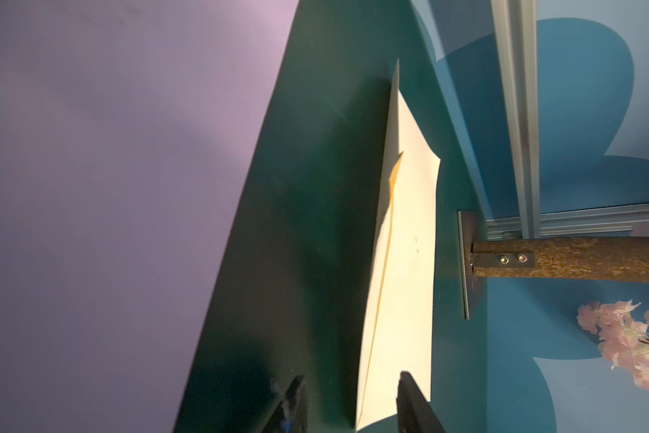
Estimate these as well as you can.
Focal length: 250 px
Operator: to point at the back purple envelope at pixel column 113, row 144 how must the gripper move in left right and up down
Robot: 58 millimetres left, 79 millimetres up
